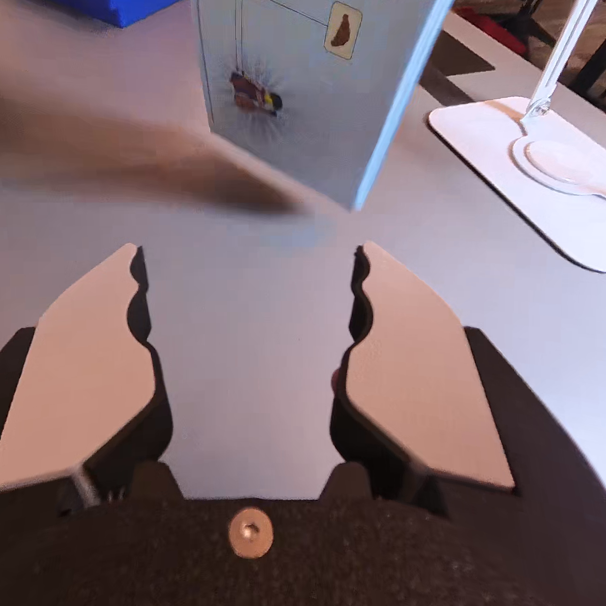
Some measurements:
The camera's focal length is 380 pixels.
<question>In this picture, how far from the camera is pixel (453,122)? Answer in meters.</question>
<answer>0.410 m.</answer>
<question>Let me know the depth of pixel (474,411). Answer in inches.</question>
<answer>3.0 in.</answer>
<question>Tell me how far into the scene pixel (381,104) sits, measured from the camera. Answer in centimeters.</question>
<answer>18.6 cm.</answer>
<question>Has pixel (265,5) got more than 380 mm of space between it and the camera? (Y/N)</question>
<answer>N.</answer>
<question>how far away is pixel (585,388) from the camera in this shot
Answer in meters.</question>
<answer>0.274 m.</answer>
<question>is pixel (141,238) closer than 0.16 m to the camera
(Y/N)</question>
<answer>N.</answer>
